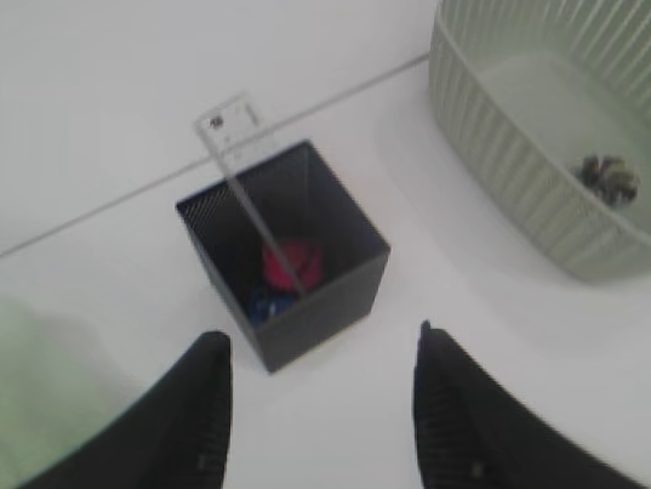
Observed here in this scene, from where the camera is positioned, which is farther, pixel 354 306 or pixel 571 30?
pixel 571 30

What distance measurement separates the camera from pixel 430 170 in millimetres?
406

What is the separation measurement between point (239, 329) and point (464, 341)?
0.134m

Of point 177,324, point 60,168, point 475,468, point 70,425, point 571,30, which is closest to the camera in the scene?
point 475,468

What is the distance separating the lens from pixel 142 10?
45.5cm

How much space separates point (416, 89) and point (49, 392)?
307mm

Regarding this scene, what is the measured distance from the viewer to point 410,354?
0.356 meters

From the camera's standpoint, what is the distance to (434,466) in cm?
10.8

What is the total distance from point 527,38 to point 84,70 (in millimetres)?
327

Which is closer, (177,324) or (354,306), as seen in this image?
(354,306)

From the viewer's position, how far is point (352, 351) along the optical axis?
0.356 meters

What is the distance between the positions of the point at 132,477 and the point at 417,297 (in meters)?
0.308

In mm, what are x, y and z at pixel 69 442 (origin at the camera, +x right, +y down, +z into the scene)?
(-129, 100, 307)

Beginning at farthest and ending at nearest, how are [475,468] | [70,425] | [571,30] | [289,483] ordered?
1. [571,30]
2. [289,483]
3. [70,425]
4. [475,468]

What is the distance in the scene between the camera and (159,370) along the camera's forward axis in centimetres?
34.7

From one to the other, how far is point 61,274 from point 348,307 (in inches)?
7.25

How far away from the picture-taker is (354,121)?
421 millimetres

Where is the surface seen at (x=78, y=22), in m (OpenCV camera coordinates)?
(-0.189, -0.170, 0.448)

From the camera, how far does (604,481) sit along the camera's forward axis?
2.83 inches

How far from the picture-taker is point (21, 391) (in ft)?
1.050

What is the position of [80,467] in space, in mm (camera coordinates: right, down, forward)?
(-30, 27, 74)

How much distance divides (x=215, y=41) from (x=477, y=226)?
237 mm

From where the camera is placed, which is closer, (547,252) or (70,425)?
(70,425)
